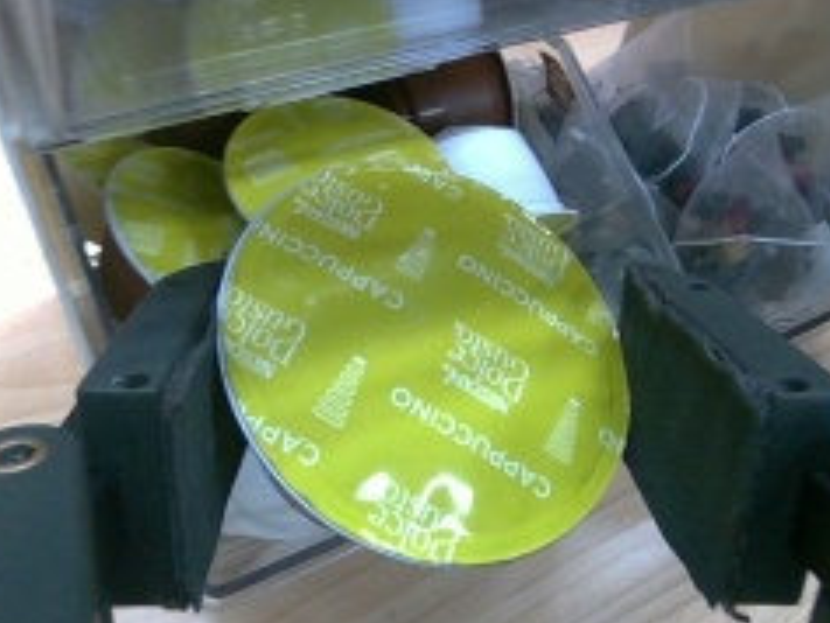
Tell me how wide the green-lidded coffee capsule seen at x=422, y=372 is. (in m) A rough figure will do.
0.05 m.
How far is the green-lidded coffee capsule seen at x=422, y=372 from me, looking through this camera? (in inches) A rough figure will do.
3 in.
